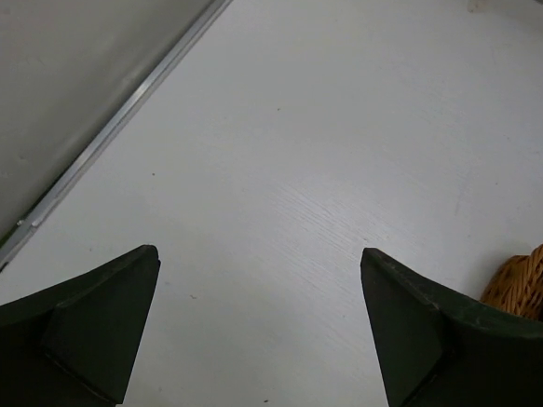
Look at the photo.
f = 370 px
[INFO] the surface at [183, 14] camera distance (mm): 484
[INFO] the surface at [467, 360] or the surface at [390, 181] nearer camera: surface at [467, 360]
[INFO] the surface at [315, 170] camera depth (mm): 418
[INFO] the surface at [150, 254] camera range (mm): 143
[INFO] range the surface at [467, 360] to the surface at [315, 170] (mm): 357
